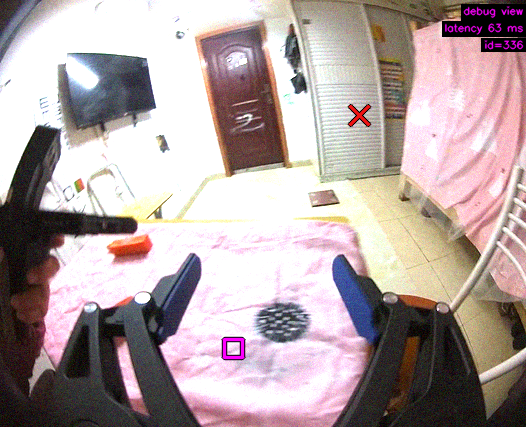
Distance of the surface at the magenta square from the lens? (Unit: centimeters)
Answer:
15.2cm
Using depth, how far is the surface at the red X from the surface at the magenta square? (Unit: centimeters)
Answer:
214.8cm
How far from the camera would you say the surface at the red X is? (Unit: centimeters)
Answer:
174.6cm
